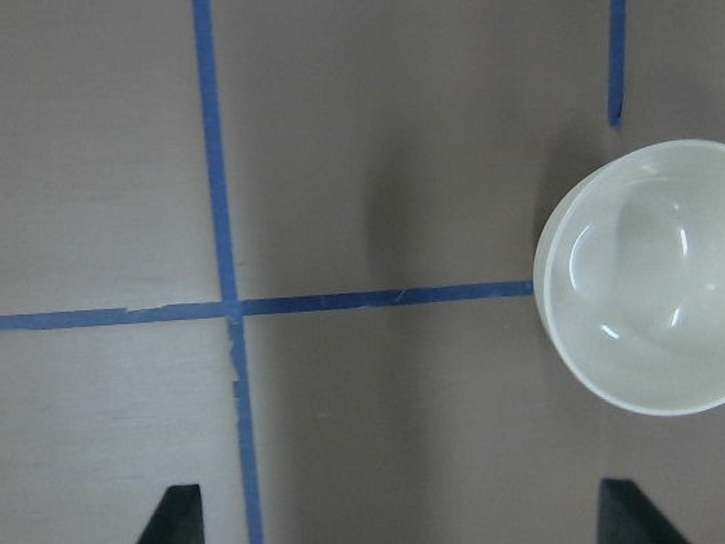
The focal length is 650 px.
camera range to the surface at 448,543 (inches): 18.2
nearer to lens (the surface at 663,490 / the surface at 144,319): surface at 144,319
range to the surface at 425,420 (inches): 17.2
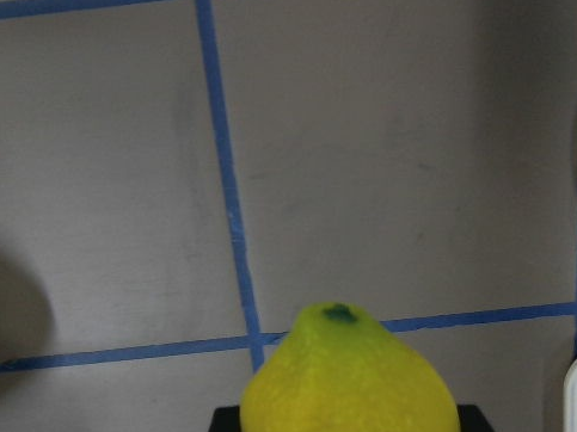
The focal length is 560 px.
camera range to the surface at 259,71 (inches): 13.9
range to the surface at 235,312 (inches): 15.6
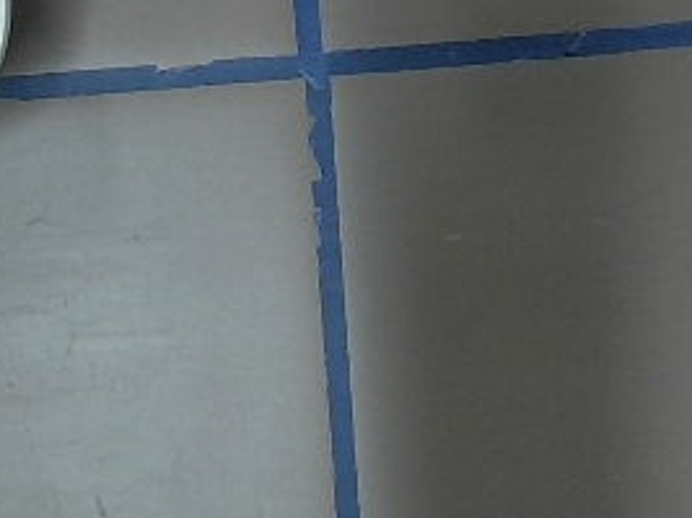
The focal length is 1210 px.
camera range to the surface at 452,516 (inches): 21.1
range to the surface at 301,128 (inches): 19.3
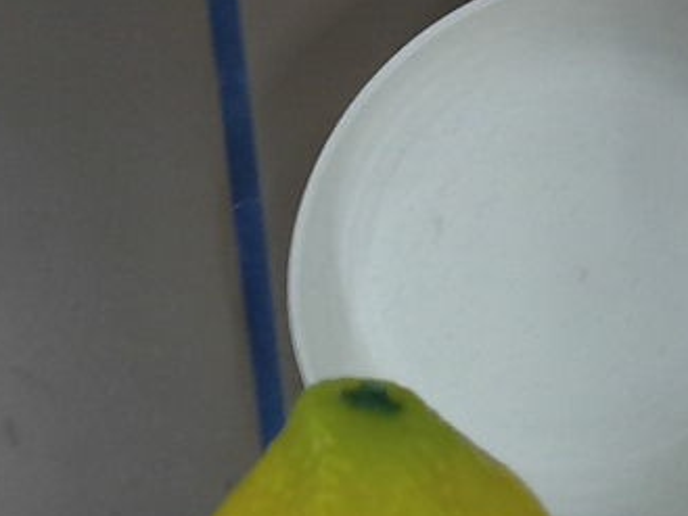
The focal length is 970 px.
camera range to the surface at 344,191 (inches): 12.3
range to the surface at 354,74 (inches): 12.4
